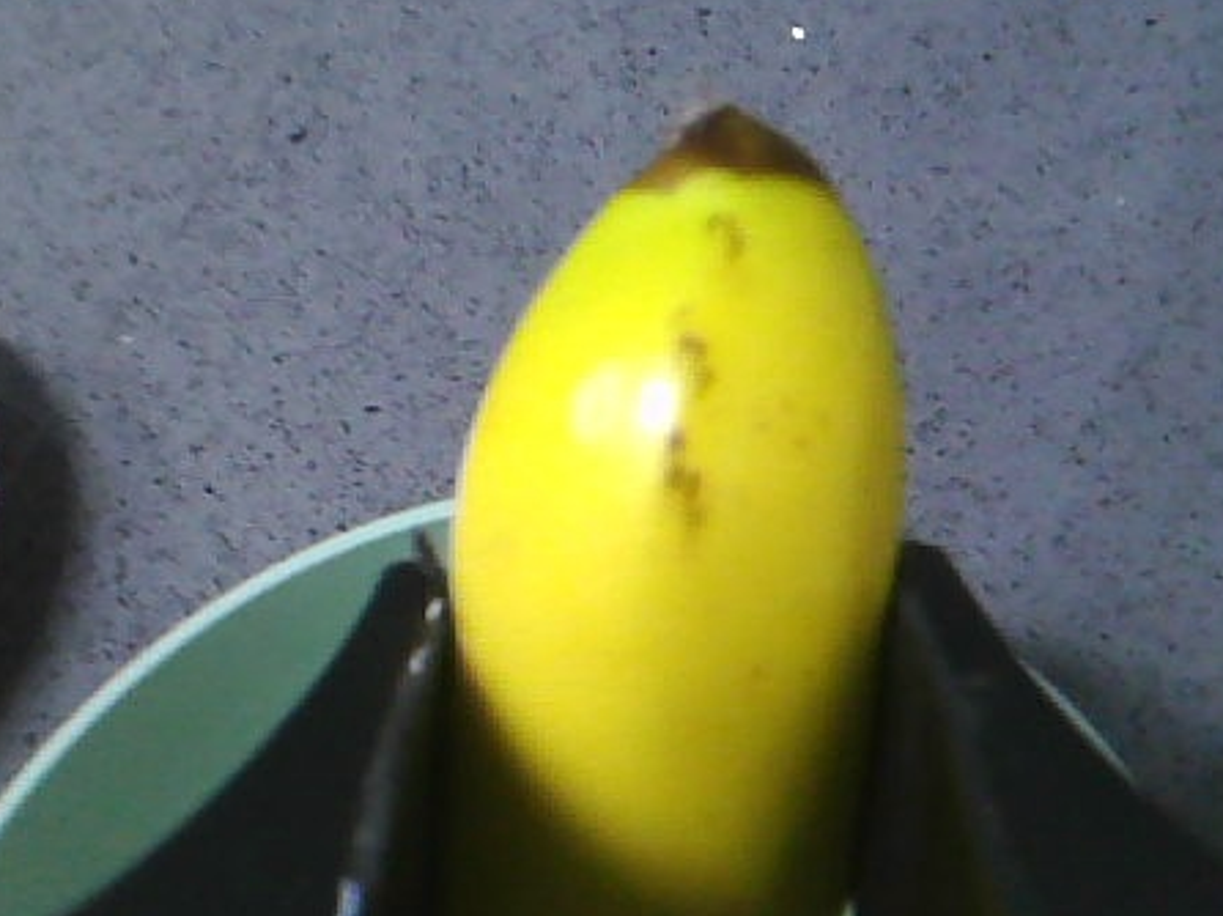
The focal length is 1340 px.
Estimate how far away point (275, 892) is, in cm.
6.9
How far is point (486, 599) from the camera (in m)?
0.091
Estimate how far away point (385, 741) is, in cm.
7.9
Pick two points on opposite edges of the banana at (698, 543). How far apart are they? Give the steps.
True size: about 3.1 cm
Edges: (454, 533), (895, 552)
Size in the image = sqrt((895 - 454)^2 + (552 - 533)^2) = 441 px
